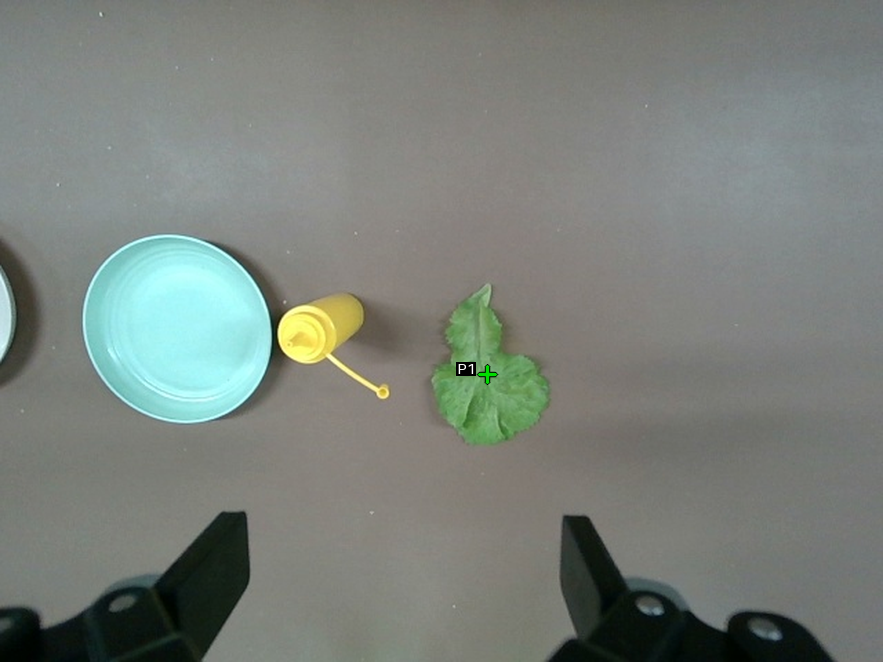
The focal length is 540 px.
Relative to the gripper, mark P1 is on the right.
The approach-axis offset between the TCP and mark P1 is 39 cm.
